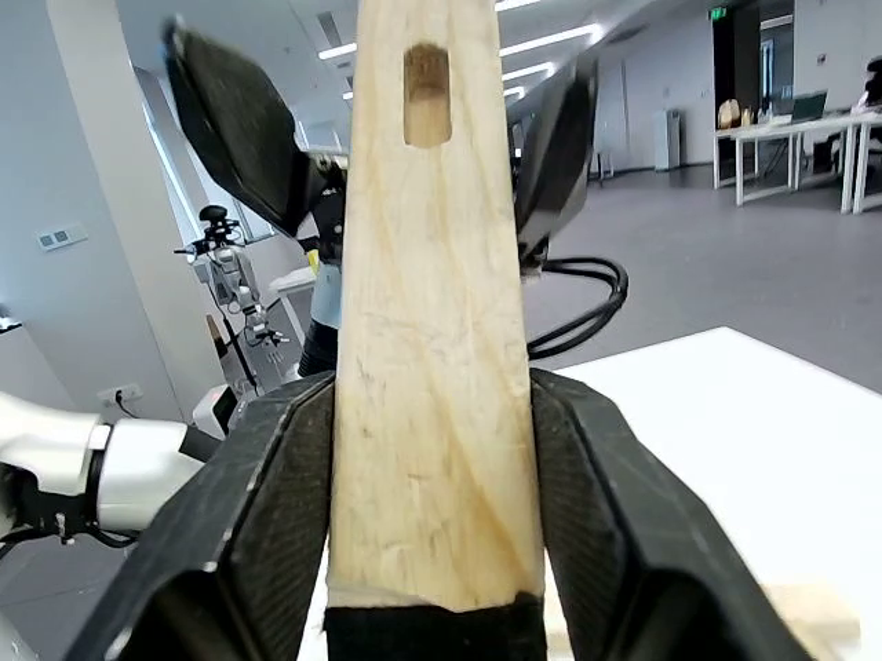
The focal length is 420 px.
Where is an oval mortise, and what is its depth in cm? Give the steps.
Position in the image: (426, 94)
Opposite edges: (404, 95), (448, 95)
Size in pixels = 448 - 404 = 44 px
Real size ≈ 1.2 cm
Distance = focal length * real size / size in pixels = 420 * 1.2 / 44 = 11.5 cm
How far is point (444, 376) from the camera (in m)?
0.08
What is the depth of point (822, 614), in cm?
27.9
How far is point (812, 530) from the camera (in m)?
0.36
